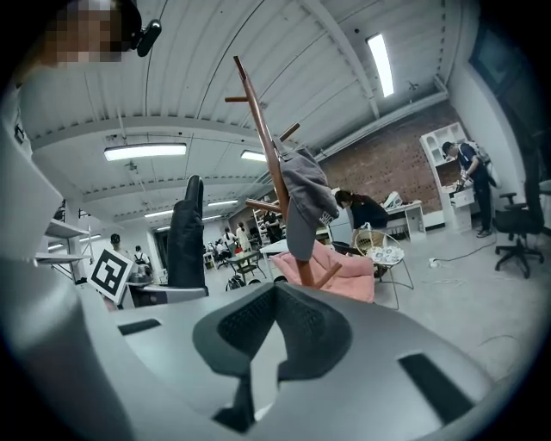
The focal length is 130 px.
Prompt: What's the distance from my viewpoint to the rack at 271,154 (feet)?
Response: About 1.0 feet.

Prompt: What's the distance from my viewpoint to the surface at 225,206 (feet)?
Response: About 16.3 feet.

Prompt: What's the distance from my viewpoint to the umbrella at 185,232 (feet)?
Response: About 0.6 feet.

Prompt: What's the distance from my viewpoint to the surface at 322,106 (feet)?
Response: About 5.9 feet.

Prompt: What's the distance from my viewpoint to the surface at 311,223 (feet)?
Response: About 0.9 feet.

Prompt: What's the distance from my viewpoint to the surface at 296,114 (feet)?
Response: About 6.4 feet.

Prompt: What's the depth of the surface at 378,302 in this frame (feet)?
Response: About 3.3 feet.

Prompt: Is distance camera to the surface at 362,111 smaller than 3 feet? Return a boolean.
Response: False

